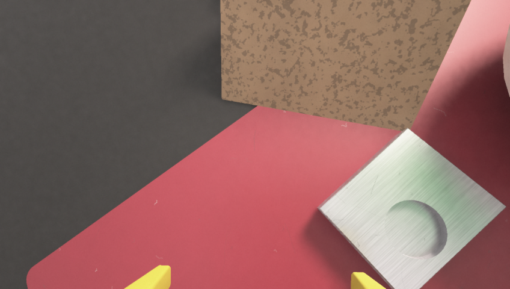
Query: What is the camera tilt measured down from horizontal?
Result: about 72°
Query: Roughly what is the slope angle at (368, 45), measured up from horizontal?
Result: about 43°
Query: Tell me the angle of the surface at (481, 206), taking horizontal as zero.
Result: about 0°
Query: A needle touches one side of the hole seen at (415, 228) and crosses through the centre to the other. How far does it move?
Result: about 31 millimetres
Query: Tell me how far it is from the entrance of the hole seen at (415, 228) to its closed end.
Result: about 5 millimetres
